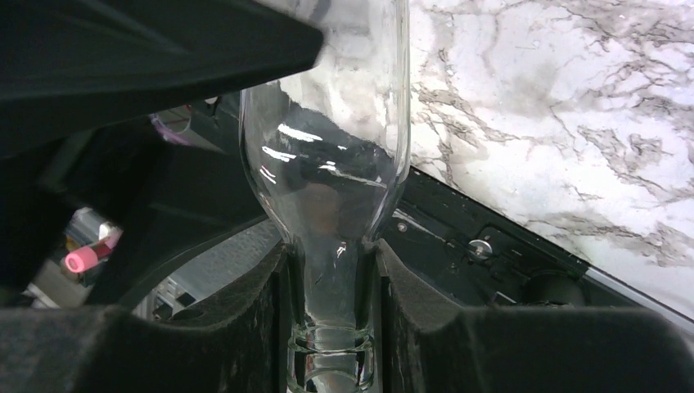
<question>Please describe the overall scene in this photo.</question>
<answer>A dark gripper is closed around a clear, curved glass-like object in the middle of the view. A white surface with grey marbled veining fills the upper right, next to a black area with metal fittings. The lower left is darker and cluttered, with a small pink item visible.</answer>
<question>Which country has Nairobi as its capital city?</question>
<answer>Nairobi is the capital city of Kenya.</answer>
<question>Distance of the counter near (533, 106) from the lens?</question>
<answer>About 342 mm.</answer>
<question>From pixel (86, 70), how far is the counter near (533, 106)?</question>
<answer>About 360 mm.</answer>
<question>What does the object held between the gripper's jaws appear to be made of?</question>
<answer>Clear glass, or possibly clear plastic.</answer>
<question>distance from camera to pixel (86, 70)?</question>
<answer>About 75 mm.</answer>
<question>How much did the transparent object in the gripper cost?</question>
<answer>The photo cannot show that.</answer>
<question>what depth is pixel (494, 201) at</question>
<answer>About 393 mm.</answer>
